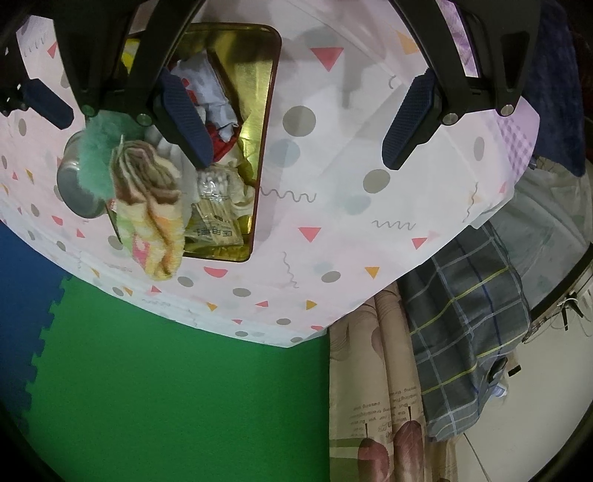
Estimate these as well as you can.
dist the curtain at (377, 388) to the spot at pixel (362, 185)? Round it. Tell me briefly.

Looks like 41 cm.

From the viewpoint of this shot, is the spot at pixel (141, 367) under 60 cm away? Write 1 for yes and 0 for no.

1

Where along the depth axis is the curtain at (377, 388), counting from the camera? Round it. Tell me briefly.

Looks like 37 cm.

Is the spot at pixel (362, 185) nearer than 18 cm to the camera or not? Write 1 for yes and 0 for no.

0

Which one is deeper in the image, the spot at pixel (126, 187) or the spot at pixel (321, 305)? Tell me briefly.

The more distant is the spot at pixel (321, 305).

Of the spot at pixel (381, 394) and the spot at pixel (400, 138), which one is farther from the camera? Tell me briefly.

The spot at pixel (381, 394).

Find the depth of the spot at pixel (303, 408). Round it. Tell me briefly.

About 50 cm from the camera.

